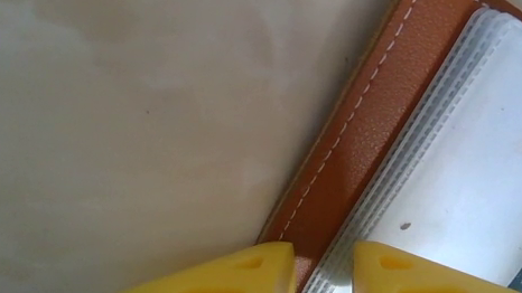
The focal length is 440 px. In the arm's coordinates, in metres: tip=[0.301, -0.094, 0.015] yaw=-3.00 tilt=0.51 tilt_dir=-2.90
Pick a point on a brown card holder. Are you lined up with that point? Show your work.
Brown card holder: at (434, 3)
Where the gripper would land: (320, 260)
Gap right in the image ≈ 0.022 m
Gap up in the image ≈ 0.052 m
Image right, in the arm's axes = (cos(yaw), sin(yaw)) = (cos(-3.00), sin(-3.00)) = (-0.990, -0.141)
Image up, in the arm's axes = (-sin(yaw), cos(yaw)) = (0.141, -0.990)
Move = gap right × image right + gap up × image up = 0.022 × (-0.990, -0.141) + 0.052 × (0.141, -0.990) = (-0.014, -0.055) m
Goal = tip + move = (0.301, -0.094) + (-0.014, -0.055) = (0.287, -0.149) m
Length of the move = √((-0.014)² + (-0.055)²) = 0.057 m
Lined up (within 0.02 m)? 0.057 ≥ 0.02, so no
